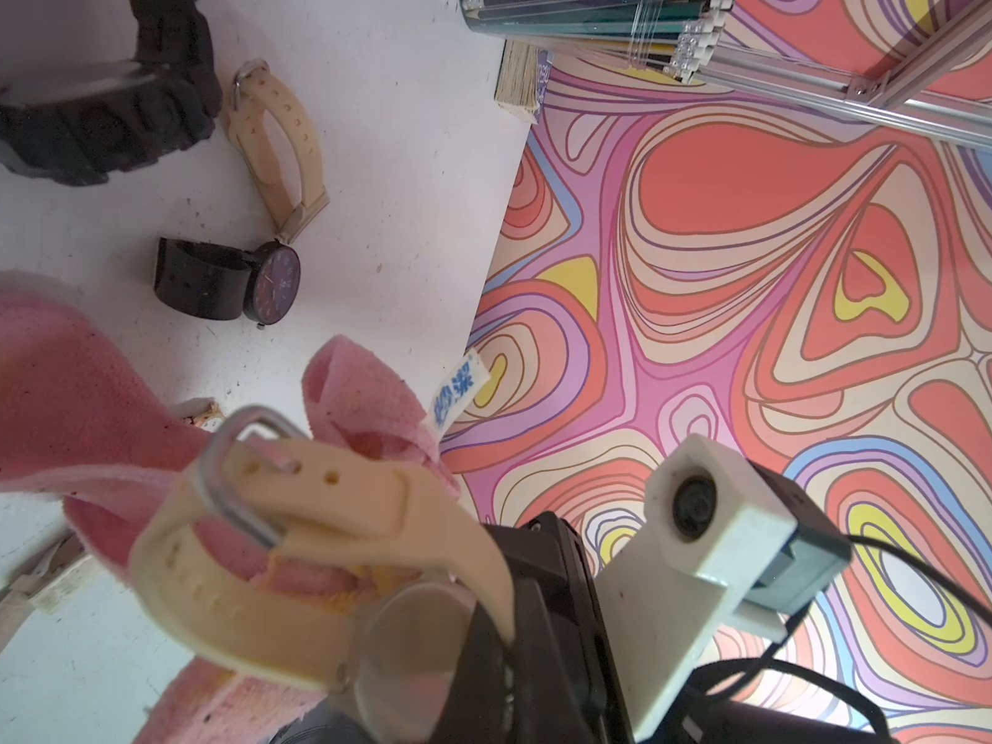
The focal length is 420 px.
Prompt: If you convert top-origin pixel y to y-up coordinates using y' = height - y, which has the smaller y', the black watch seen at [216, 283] or the beige rubber-strap wristwatch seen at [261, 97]?
Response: The black watch.

Prompt: If x were measured leftward from the right edge, which of the black watch and the image centre would have the higher x, the centre or the object?
Response: The object.

Prompt: Viewed upside down, would the beige rubber-strap wristwatch look lower in the photo than the black watch?
Response: Yes.

